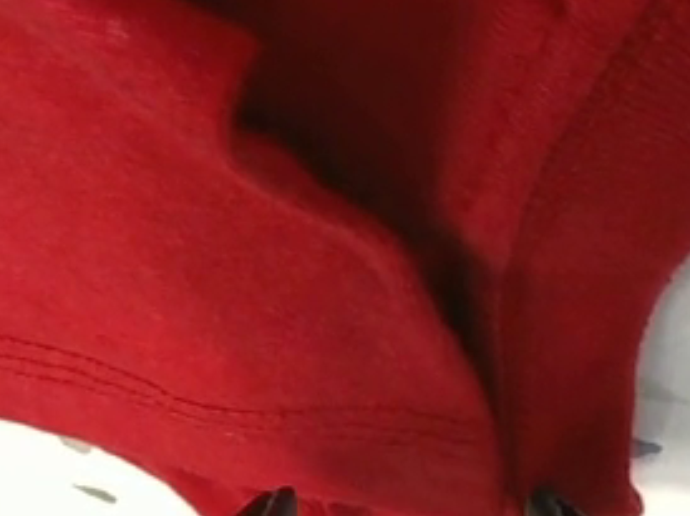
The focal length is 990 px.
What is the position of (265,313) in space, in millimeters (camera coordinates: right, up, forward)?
(-10, -7, 125)

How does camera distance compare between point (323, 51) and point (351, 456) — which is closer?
point (323, 51)

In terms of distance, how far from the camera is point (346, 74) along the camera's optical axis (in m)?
0.101

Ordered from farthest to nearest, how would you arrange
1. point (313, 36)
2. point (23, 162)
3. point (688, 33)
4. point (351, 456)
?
point (351, 456) > point (23, 162) > point (313, 36) > point (688, 33)

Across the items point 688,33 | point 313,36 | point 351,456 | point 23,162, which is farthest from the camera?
point 351,456

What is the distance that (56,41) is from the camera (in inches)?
3.59

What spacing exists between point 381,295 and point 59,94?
4.0 cm

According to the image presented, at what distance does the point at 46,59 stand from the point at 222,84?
0.077 feet

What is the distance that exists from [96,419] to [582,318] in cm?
9.3

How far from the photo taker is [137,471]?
0.239m

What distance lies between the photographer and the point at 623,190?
0.094m

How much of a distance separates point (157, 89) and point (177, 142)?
14mm

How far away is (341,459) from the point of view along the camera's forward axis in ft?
0.467

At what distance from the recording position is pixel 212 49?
8.7 centimetres

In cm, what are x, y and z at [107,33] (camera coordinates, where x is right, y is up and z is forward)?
(-1.9, 1.8, 8.6)

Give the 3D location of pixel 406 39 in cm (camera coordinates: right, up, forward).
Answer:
(0.6, 2.0, 9.4)

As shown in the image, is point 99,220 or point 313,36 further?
point 99,220

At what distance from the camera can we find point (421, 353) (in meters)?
0.121

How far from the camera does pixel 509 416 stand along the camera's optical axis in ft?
0.422

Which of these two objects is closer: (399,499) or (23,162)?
(23,162)

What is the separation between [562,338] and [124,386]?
7.5cm

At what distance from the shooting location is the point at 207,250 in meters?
0.119

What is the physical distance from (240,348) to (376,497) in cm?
3.2
